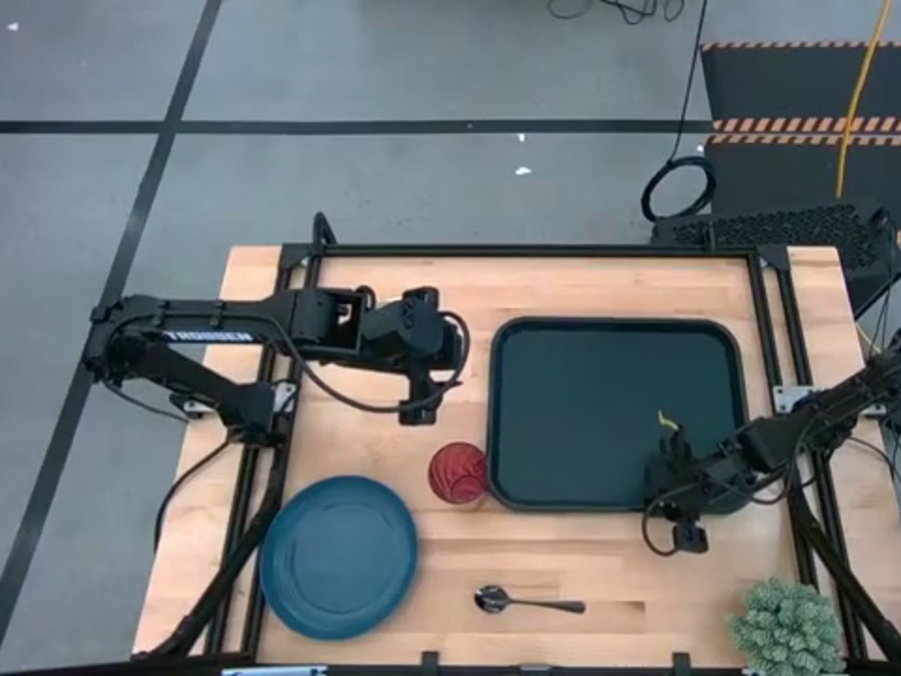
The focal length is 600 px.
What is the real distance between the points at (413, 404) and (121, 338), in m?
0.326
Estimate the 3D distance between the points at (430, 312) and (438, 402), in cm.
14.7
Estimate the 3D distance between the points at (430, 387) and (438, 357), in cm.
6.1
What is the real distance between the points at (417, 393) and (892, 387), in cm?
56.6
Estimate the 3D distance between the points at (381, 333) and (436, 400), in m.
0.148
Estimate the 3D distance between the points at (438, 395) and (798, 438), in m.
0.464
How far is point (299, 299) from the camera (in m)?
0.643
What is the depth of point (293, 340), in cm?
62.9
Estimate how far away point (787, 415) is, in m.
0.766
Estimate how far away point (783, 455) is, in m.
0.766
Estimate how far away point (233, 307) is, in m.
0.645
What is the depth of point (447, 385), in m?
0.815
